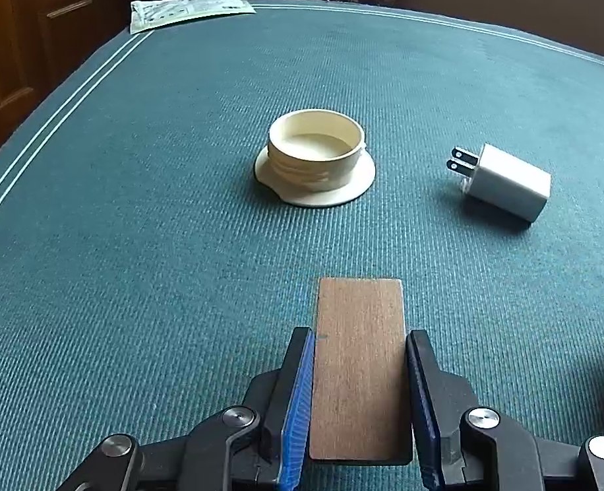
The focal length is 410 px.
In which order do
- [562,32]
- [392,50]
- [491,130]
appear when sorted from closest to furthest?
1. [491,130]
2. [392,50]
3. [562,32]

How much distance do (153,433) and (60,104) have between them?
0.902 ft

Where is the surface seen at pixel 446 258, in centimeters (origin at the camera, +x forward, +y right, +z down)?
(18.1, 6.7, 0.6)

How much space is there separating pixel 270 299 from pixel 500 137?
0.20 m

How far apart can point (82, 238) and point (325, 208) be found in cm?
12.6

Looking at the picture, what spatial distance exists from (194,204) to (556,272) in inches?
7.38

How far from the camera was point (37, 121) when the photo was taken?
261 millimetres

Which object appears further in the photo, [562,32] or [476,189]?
[562,32]

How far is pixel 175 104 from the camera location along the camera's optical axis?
0.890ft

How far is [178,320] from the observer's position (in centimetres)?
15.8

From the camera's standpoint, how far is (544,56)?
0.39 meters

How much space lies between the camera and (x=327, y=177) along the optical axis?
0.647 ft

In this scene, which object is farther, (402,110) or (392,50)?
(392,50)

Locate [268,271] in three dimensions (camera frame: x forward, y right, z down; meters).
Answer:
(0.176, -0.014, 0.011)

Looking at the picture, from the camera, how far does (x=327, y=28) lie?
0.38m

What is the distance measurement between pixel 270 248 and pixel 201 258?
0.03 metres

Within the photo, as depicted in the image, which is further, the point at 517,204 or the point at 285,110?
the point at 285,110

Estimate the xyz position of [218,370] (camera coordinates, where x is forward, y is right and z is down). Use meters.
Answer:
(0.144, -0.032, 0.046)

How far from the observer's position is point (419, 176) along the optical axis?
0.722 feet

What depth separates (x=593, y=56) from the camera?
1.394ft

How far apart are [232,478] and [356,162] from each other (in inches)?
6.53

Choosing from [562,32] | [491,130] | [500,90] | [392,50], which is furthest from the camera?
[562,32]

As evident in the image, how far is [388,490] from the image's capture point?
0.11 metres
